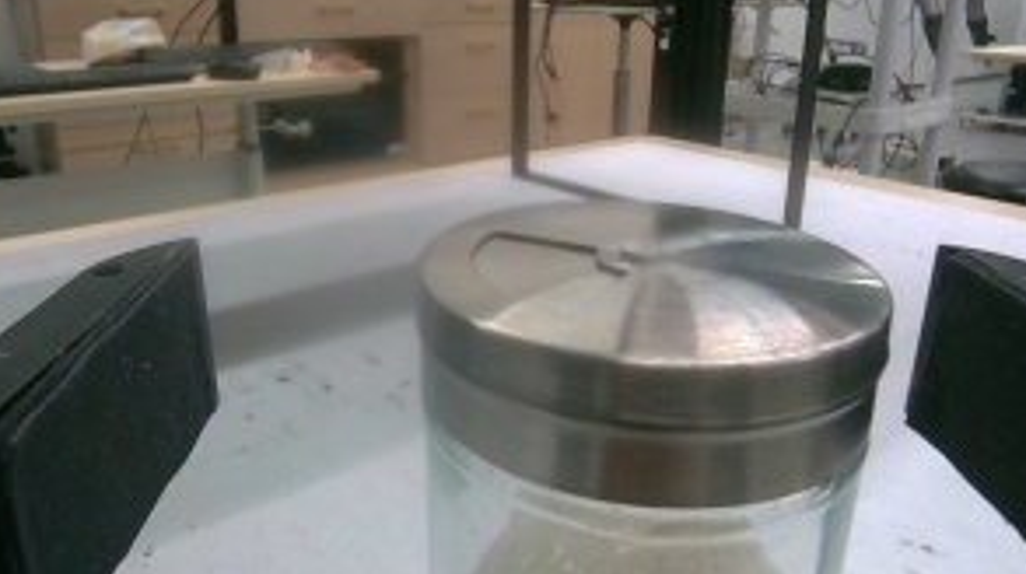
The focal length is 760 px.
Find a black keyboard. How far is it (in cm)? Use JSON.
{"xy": [1, 82], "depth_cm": 118.9}
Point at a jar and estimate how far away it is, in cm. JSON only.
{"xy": [656, 334], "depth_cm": 6.6}
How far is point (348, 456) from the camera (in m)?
0.219
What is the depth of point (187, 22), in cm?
197.1
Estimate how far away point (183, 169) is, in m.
1.686
